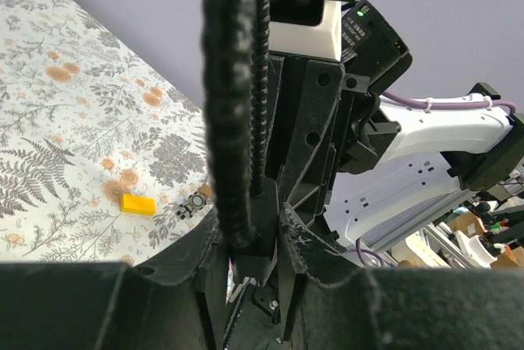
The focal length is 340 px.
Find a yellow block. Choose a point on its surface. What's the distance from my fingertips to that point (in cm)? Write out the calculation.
Where the fingertips would meet: pixel (252, 208), depth ≈ 14.9 cm
Yellow block: pixel (135, 205), depth ≈ 50.4 cm
Forward = object depth - fingertip depth = 50.4 - 14.9 = 35.5 cm
Right of the fingertips ≈ -18.2 cm
Down from the fingertips ≈ 4.0 cm
Total distance = √(forward² + right² + down²) = √(35.5² + (-18.2)² + 4.0²) = 40.1 cm
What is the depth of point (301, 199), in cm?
19.8
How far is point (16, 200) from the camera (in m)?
0.412
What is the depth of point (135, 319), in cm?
4.5
